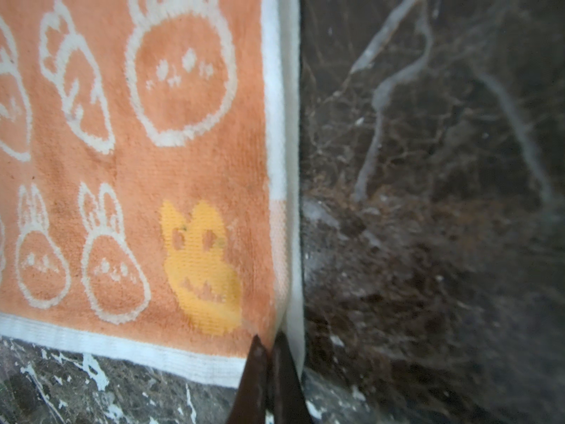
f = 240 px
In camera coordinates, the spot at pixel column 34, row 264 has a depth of 14.5cm.
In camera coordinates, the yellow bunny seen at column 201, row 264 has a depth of 9.9cm.
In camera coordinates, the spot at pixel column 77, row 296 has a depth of 13.6cm.
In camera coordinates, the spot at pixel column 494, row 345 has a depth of 7.2cm.
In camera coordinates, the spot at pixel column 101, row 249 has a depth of 11.9cm.
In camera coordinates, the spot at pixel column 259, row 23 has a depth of 7.3cm.
